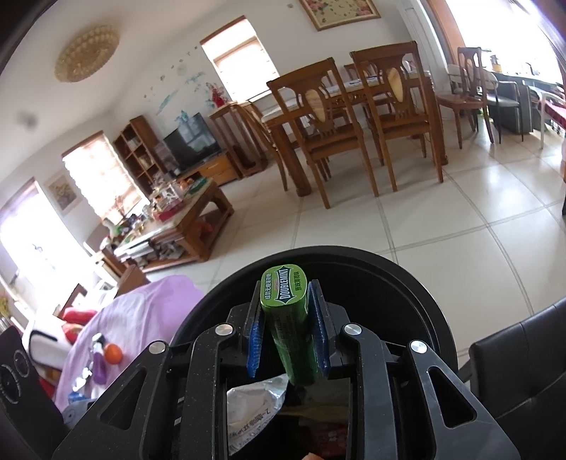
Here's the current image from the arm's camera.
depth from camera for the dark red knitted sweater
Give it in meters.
There isn't a dark red knitted sweater in this view.

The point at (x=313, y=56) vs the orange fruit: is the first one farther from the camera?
Yes

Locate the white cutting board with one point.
I can't tell, because I don't see any white cutting board.

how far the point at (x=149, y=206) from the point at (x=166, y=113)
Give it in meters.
They're about 2.05 metres apart.

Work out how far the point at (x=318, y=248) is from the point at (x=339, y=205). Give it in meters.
Close to 1.44 metres.

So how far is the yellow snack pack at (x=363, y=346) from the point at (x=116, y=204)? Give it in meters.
I'd need a view that shows the yellow snack pack, and this one doesn't.

